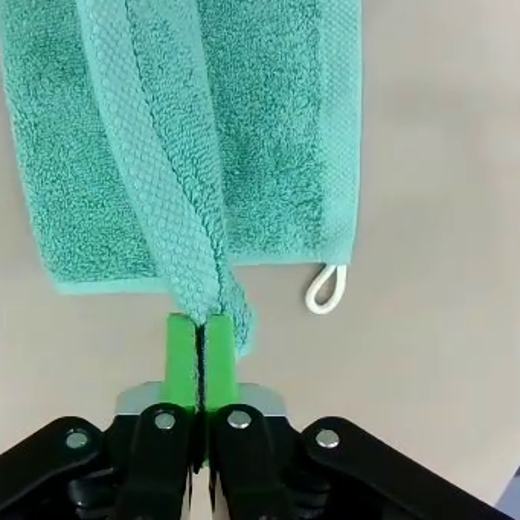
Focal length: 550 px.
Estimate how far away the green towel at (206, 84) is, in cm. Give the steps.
Physical size ~ 16.7 cm
Edges: (5, 84), (359, 84)
Apparent size = 359 - 5 = 354 px
Depth = focal length * physical size / apparent size = 550 * 16.7 / 354 = 25.9 cm
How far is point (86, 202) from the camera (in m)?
0.269
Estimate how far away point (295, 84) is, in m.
0.248
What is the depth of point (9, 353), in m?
0.306
